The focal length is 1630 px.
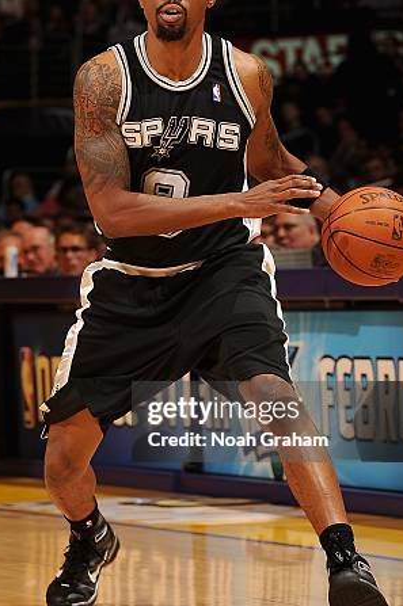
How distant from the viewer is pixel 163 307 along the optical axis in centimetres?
548

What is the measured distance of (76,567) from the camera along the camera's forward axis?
5.86m

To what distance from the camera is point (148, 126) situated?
5465 millimetres

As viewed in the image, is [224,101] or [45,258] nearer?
[224,101]

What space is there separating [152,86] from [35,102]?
45.4 feet

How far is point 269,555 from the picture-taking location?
278 inches

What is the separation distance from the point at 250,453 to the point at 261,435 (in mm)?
275

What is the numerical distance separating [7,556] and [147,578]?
852 mm

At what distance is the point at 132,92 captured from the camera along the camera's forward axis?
5.50 m

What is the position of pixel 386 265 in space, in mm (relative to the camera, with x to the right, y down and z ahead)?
(607, -125, 5368)

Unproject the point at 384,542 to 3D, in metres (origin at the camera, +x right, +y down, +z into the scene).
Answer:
(0.84, 1.10, 7.49)

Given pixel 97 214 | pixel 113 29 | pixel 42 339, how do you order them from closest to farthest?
pixel 97 214 → pixel 42 339 → pixel 113 29

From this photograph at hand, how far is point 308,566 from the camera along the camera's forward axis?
675cm

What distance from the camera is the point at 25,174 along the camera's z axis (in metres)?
17.8

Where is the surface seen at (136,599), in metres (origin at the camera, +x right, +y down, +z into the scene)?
(-0.24, 1.09, 6.00)

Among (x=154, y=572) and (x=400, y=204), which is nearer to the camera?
(x=400, y=204)

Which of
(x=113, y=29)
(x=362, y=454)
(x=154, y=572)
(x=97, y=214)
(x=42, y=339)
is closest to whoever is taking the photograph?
(x=97, y=214)

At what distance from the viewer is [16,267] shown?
11314mm

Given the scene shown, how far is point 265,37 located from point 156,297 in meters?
12.1

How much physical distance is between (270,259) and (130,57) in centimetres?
84

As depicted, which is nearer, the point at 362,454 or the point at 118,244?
the point at 118,244

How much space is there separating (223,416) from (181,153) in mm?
3620

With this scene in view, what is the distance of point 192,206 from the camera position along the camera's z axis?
5.16 meters
